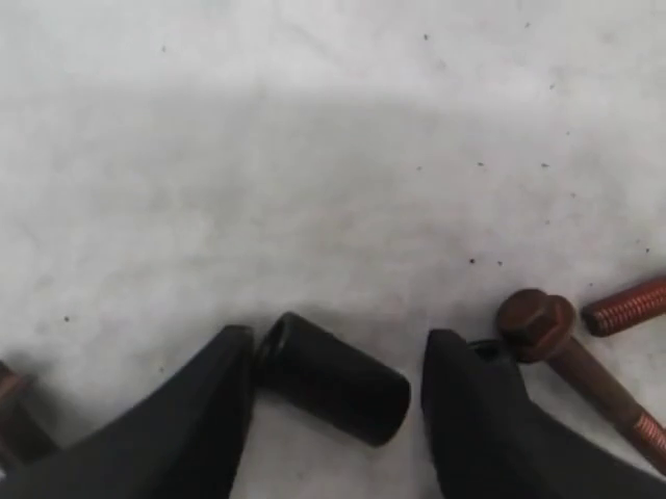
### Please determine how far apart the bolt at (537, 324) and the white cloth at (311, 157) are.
approximately 6.7 cm

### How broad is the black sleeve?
approximately 1.7 cm

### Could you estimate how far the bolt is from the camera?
approximately 12.2 cm

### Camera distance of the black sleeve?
approximately 11.0 cm

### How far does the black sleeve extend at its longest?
approximately 3.6 cm

